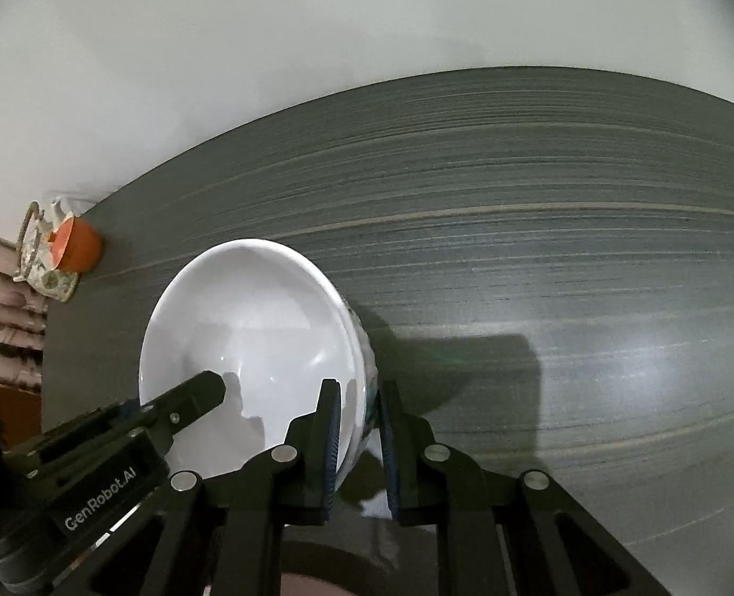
Q1. Give the depth of pixel (368, 209) relative to the camera. Use meters.
A1. about 0.227 m

Q2. Give the depth of pixel (267, 324) relative to the camera. Use meters.
A2. about 0.176 m

Q3. Give the depth of pixel (284, 99) relative to the camera. Use meters.
A3. about 0.279 m

Q4. Give the depth of pixel (319, 159) relative to the camera. Use meters.
A4. about 0.255 m

Q5. Give the depth of pixel (160, 238) relative to the camera. Use meters.
A5. about 0.306 m

Q6. Give the depth of pixel (481, 78) relative to the camera. Use meters.
A6. about 0.227 m

Q7. Can you tell how far pixel (362, 474) is from the camera (meters)?
A7. about 0.181 m

Q8. Using depth, how far is pixel (284, 99) from pixel (481, 78) (meters)?
A8. about 0.187 m

